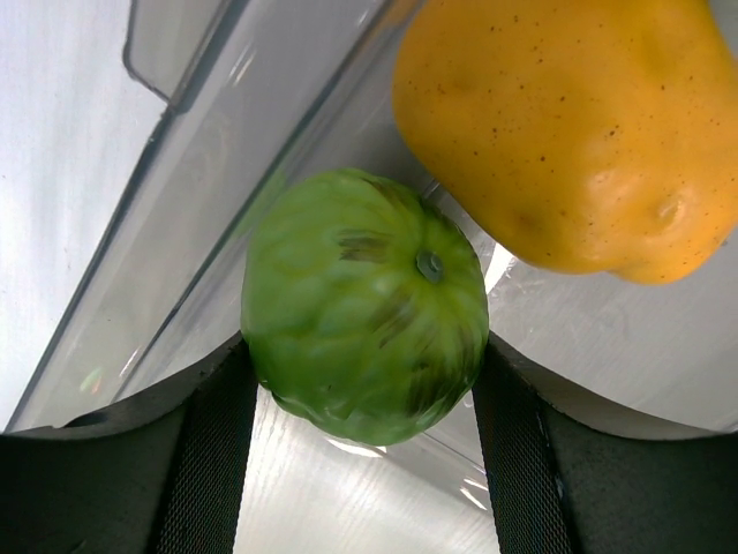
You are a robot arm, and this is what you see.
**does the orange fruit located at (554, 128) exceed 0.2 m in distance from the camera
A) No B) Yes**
A

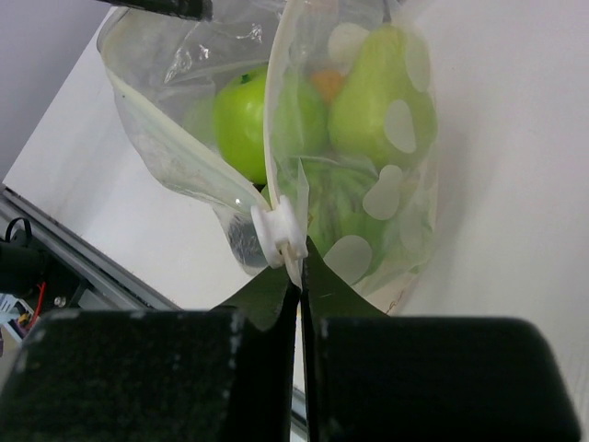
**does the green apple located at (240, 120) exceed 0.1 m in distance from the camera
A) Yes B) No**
A

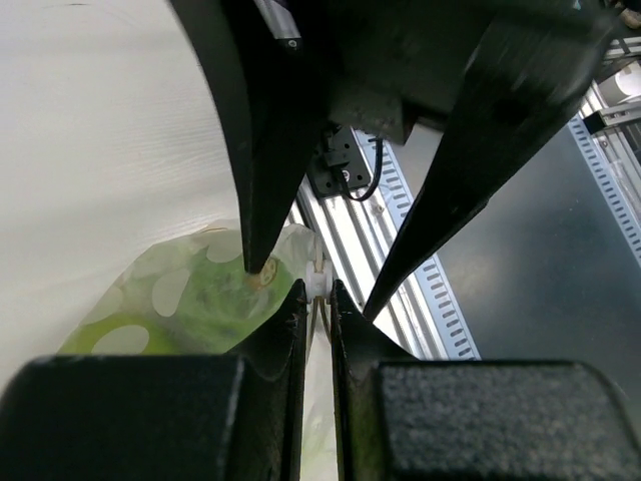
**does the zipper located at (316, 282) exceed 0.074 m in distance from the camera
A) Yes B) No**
A

